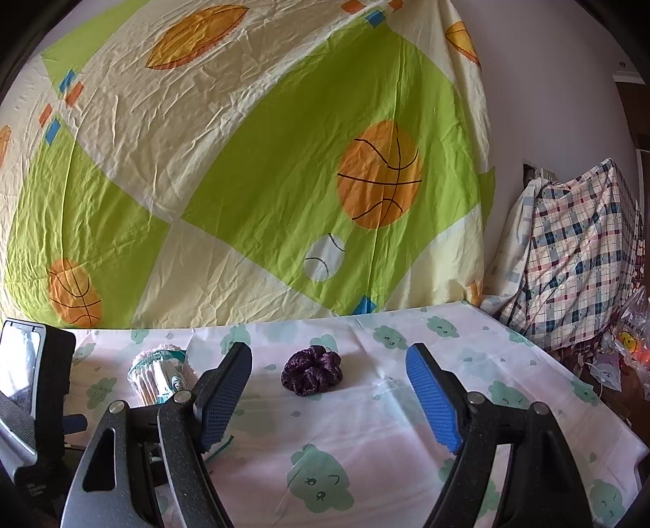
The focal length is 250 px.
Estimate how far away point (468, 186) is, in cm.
33.3
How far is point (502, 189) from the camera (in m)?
0.407
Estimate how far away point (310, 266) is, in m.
0.366
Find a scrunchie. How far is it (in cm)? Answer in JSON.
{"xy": [313, 369], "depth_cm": 24.3}
